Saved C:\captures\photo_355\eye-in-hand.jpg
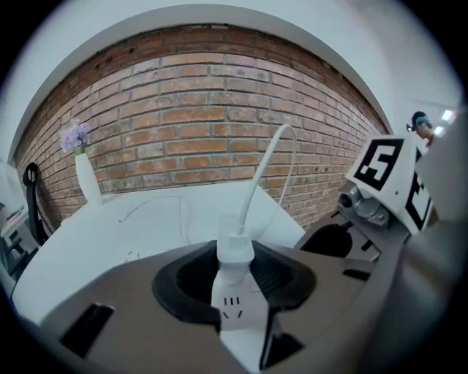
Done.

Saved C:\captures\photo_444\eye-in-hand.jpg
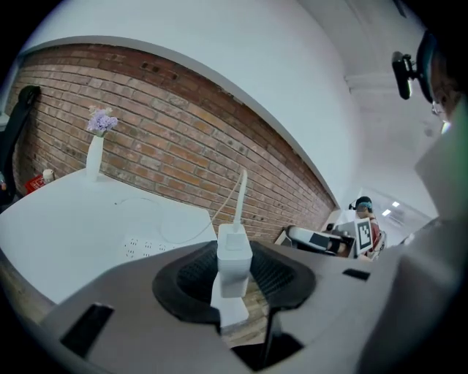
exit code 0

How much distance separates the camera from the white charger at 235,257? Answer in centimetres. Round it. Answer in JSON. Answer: {"value_cm": 9}
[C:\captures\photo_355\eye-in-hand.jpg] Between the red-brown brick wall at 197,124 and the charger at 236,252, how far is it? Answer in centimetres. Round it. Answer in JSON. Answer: {"value_cm": 42}
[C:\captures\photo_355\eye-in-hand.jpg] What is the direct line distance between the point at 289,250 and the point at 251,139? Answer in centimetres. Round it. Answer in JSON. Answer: {"value_cm": 44}
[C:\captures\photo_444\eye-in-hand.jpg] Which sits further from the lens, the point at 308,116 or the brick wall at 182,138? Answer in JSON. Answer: {"value": "point at 308,116"}
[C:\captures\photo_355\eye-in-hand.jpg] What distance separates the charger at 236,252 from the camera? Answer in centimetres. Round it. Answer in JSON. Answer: {"value_cm": 9}
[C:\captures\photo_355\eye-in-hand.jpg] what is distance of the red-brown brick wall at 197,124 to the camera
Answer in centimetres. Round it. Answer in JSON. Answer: {"value_cm": 37}
